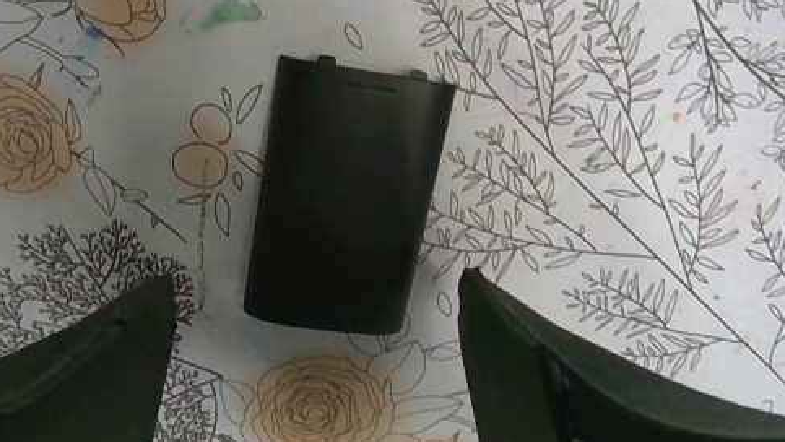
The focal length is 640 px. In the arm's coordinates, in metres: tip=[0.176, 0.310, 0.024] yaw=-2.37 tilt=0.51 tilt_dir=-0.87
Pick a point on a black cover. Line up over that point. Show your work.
Black cover: pixel (356, 137)
Where the gripper would land: (316, 282)
Error right in the image ≈ 0.009 m
Error up in the image ≈ 0.036 m
Image right, in the arm's axes = (cos(yaw), sin(yaw)) = (cos(-2.37), sin(-2.37)) = (-0.717, -0.697)
Image up, in the arm's axes = (-sin(yaw), cos(yaw)) = (0.697, -0.717)
Move = error right × image right + error up × image up = 0.009 × (-0.717, -0.697) + 0.036 × (0.697, -0.717) = (0.019, -0.032) m
Target = tip + move = (0.176, 0.310) + (0.019, -0.032) = (0.195, 0.278) m
Distance to move = √(0.019² + (-0.032)²) = 0.037 m
Already lined up (within 0.02 m)? 0.037 ≥ 0.02, so no
